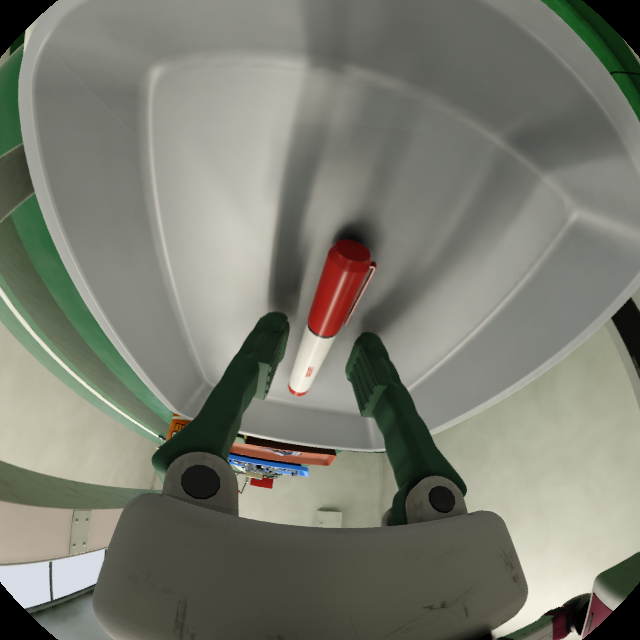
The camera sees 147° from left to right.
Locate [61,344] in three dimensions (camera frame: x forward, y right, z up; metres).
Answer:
(0.265, -0.451, -0.043)

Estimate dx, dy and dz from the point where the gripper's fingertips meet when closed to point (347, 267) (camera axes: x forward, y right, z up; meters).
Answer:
(-0.045, 0.011, 0.034)

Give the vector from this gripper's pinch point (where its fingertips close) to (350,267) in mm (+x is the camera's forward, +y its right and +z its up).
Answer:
(-45, 12, 34)

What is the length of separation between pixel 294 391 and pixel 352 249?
0.420ft

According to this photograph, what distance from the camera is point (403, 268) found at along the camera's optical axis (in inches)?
4.28

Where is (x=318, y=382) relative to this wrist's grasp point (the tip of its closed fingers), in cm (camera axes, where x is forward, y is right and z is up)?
(7.2, -0.1, -3.8)

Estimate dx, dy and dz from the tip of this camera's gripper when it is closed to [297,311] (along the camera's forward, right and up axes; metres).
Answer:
(0.003, -0.012, 0.019)

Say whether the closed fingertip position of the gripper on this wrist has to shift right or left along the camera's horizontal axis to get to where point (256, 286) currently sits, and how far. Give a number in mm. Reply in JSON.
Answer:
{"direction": "left", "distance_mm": 32}

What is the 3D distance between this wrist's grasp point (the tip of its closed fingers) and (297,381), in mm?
49

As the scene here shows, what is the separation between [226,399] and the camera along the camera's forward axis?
7.3 cm

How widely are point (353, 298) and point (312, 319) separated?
25 mm

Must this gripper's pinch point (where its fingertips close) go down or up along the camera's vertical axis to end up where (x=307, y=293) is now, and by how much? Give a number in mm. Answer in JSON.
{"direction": "up", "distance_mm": 28}

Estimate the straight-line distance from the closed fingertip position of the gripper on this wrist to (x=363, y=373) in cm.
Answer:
3.1

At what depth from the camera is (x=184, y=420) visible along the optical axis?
25.2 cm

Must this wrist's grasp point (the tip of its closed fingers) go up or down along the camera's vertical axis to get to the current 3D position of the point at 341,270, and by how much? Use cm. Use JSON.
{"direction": "up", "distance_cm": 3.3}

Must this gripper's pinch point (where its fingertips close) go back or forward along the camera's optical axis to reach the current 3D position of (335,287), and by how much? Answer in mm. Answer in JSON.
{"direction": "back", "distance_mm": 37}

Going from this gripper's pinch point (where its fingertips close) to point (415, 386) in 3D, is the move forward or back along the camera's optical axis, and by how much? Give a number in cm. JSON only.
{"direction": "forward", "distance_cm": 6.1}

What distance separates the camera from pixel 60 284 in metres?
0.145

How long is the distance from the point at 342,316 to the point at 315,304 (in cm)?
1.3

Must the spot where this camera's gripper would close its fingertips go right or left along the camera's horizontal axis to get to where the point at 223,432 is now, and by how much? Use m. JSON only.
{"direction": "left", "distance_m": 0.027}
